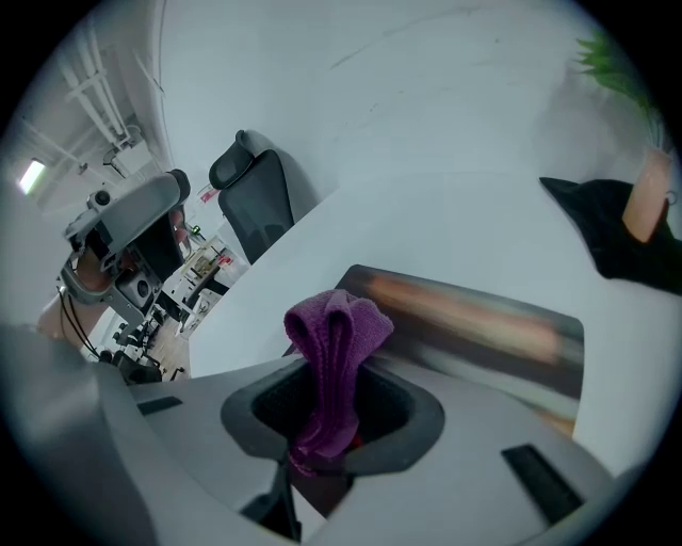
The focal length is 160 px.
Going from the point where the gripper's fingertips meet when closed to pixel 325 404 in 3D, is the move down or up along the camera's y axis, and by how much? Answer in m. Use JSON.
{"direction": "down", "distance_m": 0.027}

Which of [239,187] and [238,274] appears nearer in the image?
[239,187]

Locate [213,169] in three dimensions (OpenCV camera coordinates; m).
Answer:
(-0.637, -0.533, 0.605)

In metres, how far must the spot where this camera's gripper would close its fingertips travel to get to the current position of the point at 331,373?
0.02

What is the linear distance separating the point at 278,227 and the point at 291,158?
0.978 ft

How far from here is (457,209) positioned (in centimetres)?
19.5

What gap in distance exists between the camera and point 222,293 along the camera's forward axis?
0.77 metres

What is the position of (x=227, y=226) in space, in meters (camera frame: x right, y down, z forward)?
(-0.932, -0.396, 1.156)

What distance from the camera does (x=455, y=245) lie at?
158 millimetres

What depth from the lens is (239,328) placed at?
0.22 meters

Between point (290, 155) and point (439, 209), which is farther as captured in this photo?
point (290, 155)

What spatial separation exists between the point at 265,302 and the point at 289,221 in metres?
0.50

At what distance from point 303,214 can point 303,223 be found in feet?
1.11

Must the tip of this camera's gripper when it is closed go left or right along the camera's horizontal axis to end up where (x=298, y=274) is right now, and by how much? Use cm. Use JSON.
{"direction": "left", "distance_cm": 5.7}

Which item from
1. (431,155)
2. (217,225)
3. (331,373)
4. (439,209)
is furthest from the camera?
(217,225)

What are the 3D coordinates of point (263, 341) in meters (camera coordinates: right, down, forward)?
(-0.094, 0.084, 0.181)

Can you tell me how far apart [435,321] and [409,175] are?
1.237ft

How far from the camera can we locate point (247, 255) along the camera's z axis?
893 millimetres

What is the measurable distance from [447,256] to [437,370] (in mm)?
117

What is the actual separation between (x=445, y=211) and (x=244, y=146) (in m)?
0.71

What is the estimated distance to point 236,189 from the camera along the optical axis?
656 mm

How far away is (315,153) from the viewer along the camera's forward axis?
44.0cm

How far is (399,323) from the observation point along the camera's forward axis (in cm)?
12.8

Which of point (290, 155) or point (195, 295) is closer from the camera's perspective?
point (290, 155)

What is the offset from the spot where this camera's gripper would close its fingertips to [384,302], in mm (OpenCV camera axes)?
(49, -26, 42)

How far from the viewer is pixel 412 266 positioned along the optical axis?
167 mm

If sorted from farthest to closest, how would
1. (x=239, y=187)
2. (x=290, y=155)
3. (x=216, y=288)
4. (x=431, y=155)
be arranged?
1. (x=216, y=288)
2. (x=239, y=187)
3. (x=290, y=155)
4. (x=431, y=155)
